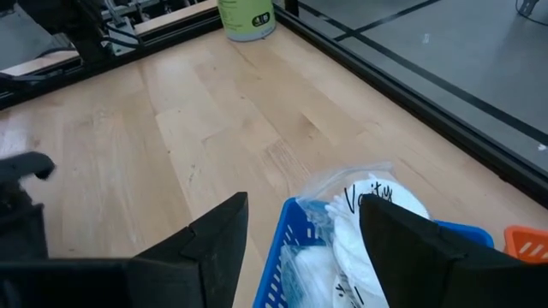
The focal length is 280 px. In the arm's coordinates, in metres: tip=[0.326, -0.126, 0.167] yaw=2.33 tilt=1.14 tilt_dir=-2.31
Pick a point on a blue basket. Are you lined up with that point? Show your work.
Blue basket: pixel (295, 230)
Where the gripper would land, going straight down: (315, 290)
Gap right in the picture ≈ -0.012 m
Gap up in the picture ≈ 0.053 m
Picture right, in the arm's axes = (cos(yaw), sin(yaw)) = (cos(2.33), sin(2.33)) = (-0.688, 0.725)
Picture up, in the arm's axes = (-sin(yaw), cos(yaw)) = (-0.725, -0.688)
Move = gap right × picture right + gap up × picture up = -0.012 × (-0.688, 0.725) + 0.053 × (-0.725, -0.688) = (-0.030, -0.045) m
Goal = tip + move = (0.326, -0.126) + (-0.030, -0.045) = (0.296, -0.171) m
Distance to move = √((-0.030)² + (-0.045)²) = 0.054 m
Lined up (within 0.02 m)? 0.054 ≥ 0.02, so no
